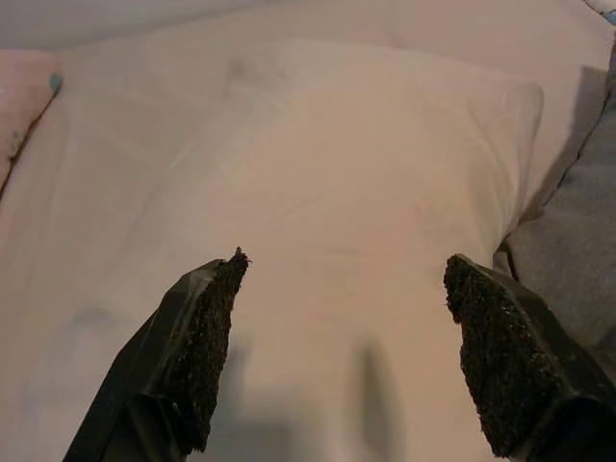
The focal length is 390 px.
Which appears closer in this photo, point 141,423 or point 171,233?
point 141,423

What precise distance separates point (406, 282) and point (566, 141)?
37.3 cm

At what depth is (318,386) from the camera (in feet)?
0.69

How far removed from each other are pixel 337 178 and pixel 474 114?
0.553 ft

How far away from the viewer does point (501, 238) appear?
346 millimetres

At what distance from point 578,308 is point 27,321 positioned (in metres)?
0.58

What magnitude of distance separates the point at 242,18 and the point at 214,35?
0.08 m

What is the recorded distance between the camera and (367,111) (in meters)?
0.33

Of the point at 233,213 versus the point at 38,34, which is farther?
the point at 38,34

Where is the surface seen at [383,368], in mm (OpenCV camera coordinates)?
(40, 79, 216)

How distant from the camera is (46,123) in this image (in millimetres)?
712

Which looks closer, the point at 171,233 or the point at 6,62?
the point at 171,233

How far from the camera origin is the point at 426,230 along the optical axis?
26.4 centimetres

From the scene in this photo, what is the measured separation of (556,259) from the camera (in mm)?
333

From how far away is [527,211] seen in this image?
0.41 m

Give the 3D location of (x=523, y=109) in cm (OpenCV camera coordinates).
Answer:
(21.8, -12.0, 39.9)

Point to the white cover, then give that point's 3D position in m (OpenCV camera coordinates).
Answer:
(337, 201), at (0.018, -0.017, 0.266)

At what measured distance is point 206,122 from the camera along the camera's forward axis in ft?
1.15
